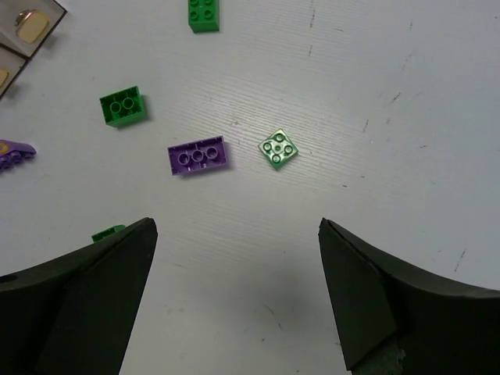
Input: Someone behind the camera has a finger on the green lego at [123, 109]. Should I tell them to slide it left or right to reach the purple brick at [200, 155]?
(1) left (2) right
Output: (2) right
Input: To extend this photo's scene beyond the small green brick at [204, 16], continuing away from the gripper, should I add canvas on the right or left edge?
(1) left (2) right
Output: (1) left
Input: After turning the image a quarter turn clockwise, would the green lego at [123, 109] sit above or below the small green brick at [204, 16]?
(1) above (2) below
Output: (1) above
